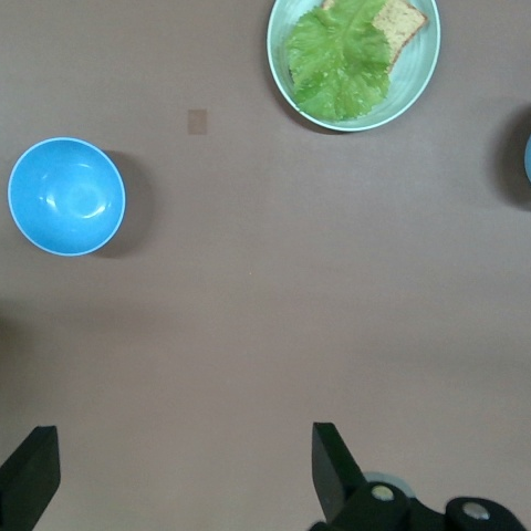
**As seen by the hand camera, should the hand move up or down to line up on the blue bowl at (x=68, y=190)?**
up

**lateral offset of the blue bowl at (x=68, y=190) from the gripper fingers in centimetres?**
left by 17.4 centimeters

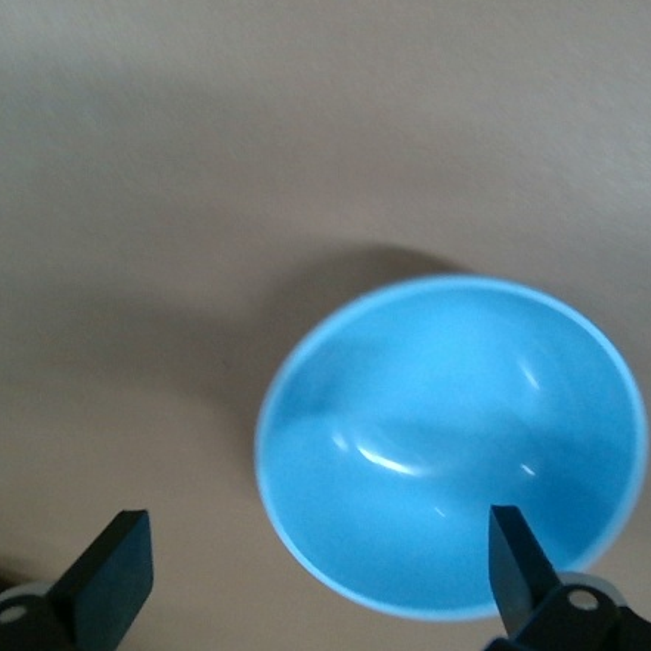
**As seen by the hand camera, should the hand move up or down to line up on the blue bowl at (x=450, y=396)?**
up

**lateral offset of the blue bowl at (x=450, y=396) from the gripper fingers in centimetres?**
right by 5.0 centimeters

